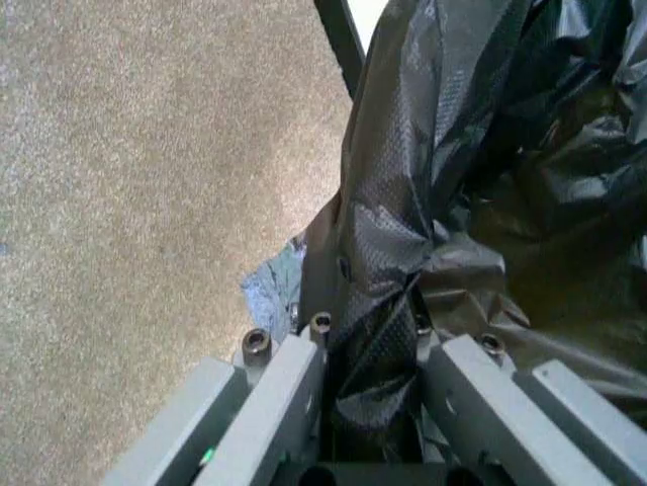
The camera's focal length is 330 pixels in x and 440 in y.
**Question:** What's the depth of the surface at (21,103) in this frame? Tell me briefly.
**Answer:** Somewhere near 269 mm.

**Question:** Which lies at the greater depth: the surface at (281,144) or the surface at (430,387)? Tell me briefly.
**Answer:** The surface at (281,144) is the more distant one.

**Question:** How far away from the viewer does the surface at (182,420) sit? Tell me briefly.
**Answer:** I'd say 69 mm.

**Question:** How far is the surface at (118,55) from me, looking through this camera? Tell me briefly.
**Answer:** Estimated at 314 mm.

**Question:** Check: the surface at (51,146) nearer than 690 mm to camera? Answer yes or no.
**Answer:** yes

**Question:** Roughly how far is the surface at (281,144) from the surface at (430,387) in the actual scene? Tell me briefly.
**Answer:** I get 428 mm.

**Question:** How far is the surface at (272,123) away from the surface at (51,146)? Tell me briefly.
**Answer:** 256 mm or so.

